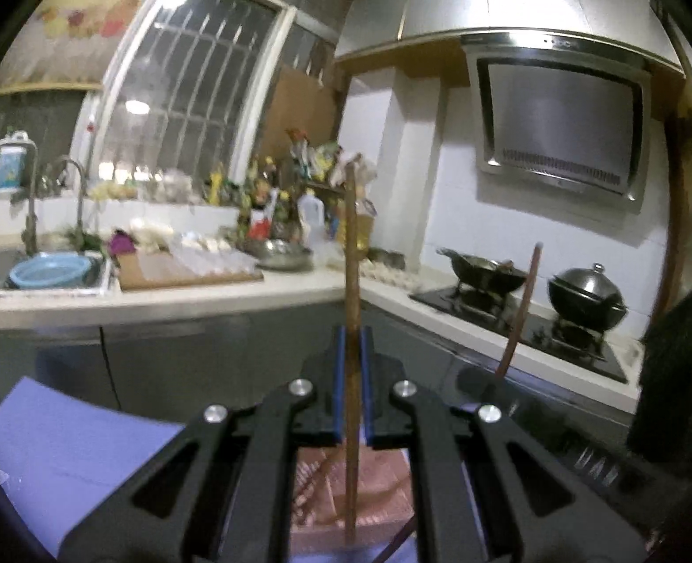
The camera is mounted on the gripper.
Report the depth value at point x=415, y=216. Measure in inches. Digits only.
48.6
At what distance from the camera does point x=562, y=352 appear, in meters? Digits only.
0.546
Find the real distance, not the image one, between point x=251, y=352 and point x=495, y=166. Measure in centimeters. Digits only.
109.2
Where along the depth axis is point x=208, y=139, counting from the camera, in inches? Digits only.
40.5
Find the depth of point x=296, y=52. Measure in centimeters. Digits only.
113.7
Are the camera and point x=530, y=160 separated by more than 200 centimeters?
No.
